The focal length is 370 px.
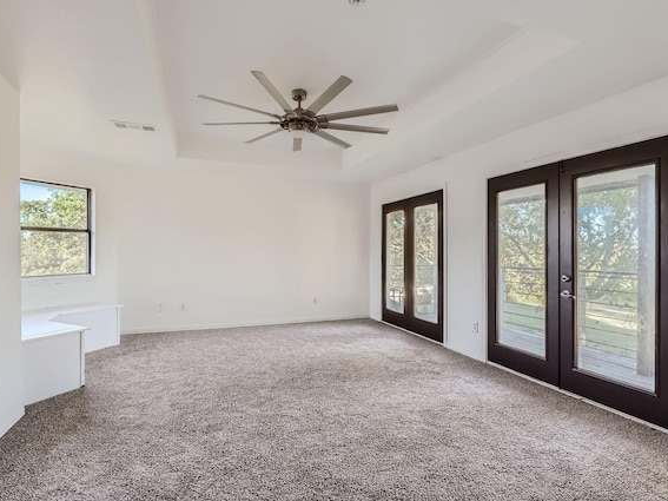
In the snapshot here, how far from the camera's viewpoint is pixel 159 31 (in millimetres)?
2576

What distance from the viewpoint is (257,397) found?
319 centimetres

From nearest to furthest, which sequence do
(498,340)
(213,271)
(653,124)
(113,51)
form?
(113,51) < (653,124) < (498,340) < (213,271)

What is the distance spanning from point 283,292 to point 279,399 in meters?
3.32

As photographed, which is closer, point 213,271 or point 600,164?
point 600,164

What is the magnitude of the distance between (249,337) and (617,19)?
16.3 feet

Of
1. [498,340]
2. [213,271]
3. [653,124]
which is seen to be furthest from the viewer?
[213,271]

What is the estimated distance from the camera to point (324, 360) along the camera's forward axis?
432 cm

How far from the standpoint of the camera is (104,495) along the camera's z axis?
1.88 metres

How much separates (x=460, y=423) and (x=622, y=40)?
2.71 meters

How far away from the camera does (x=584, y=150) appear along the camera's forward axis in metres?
3.23

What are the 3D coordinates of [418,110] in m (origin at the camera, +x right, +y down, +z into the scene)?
(0.90, -1.49, 3.97)

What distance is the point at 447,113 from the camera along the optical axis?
11.6 ft

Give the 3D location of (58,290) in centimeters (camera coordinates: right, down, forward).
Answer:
(-363, 53, 474)

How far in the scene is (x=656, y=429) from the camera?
107 inches

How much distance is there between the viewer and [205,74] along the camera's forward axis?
3.25m

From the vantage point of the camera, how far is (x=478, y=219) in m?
4.41

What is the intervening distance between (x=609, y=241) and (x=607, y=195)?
38cm

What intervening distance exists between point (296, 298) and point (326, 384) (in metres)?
3.08

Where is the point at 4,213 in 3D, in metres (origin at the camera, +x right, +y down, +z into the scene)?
(-2.33, -0.26, 2.54)

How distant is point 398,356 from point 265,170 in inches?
135

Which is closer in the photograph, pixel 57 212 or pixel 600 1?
pixel 600 1

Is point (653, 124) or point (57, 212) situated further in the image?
point (57, 212)
